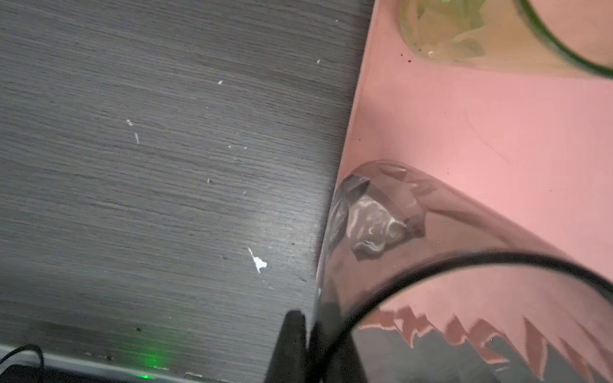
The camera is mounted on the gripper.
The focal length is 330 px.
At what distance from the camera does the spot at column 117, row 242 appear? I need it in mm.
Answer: 253 millimeters
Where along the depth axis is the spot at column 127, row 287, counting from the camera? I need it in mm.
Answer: 263 millimeters
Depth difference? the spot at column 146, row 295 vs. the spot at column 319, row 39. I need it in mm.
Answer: 53 millimeters
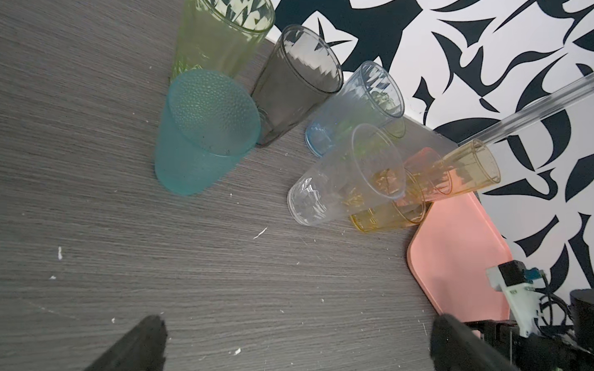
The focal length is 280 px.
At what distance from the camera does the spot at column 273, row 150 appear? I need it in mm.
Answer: 406 millimeters
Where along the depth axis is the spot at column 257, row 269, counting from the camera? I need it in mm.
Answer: 325 millimeters
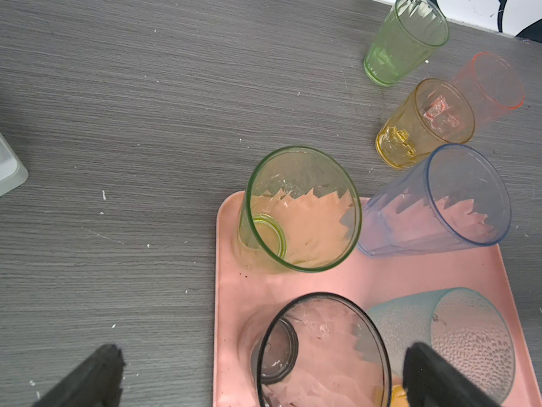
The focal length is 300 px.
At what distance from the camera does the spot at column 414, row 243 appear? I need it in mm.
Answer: 276 millimeters
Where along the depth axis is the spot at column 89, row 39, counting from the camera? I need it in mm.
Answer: 341 millimeters
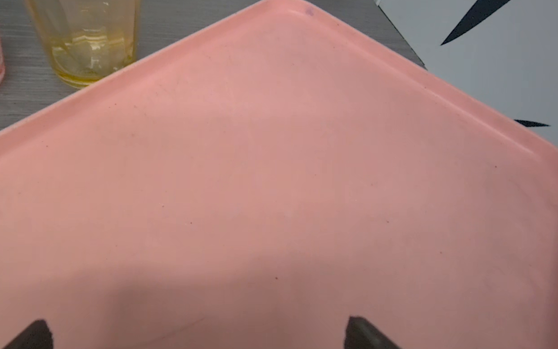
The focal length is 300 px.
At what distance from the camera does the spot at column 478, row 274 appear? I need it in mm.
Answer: 205 millimeters
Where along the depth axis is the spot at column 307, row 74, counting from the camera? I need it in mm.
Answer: 263 millimeters
